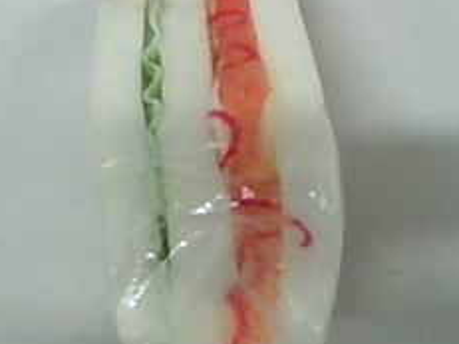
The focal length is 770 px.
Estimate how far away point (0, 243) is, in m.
0.240
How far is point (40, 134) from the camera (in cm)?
23.5
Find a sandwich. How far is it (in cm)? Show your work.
Pixel: (215, 221)
Edges: (108, 262), (343, 234)
Size in the image = √((343 − 108)² + (262 − 234)²) = 237 px
Real size ≈ 4.4 cm
Depth = focal length × real size / size in the image = 770 × 4.4 / 237 = 14.3 cm
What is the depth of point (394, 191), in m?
0.238
